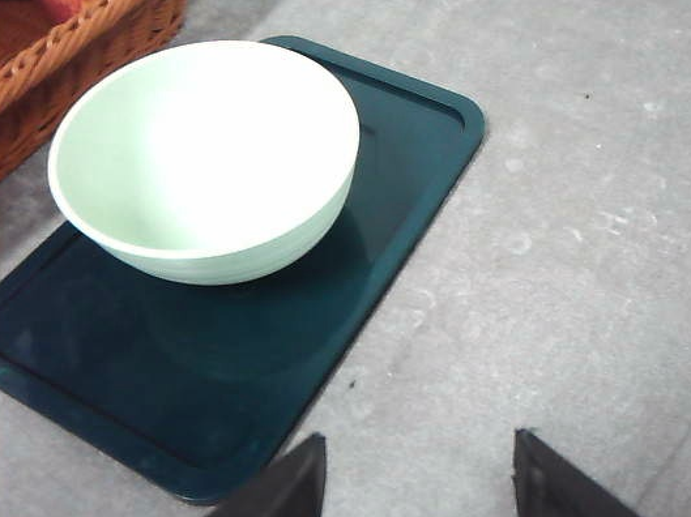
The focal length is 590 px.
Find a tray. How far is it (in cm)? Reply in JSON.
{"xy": [187, 381], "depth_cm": 26.6}
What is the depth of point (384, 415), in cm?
26.3
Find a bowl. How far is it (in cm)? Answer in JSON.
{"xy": [201, 163], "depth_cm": 30.7}
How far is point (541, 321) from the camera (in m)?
0.289
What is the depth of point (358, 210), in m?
0.319
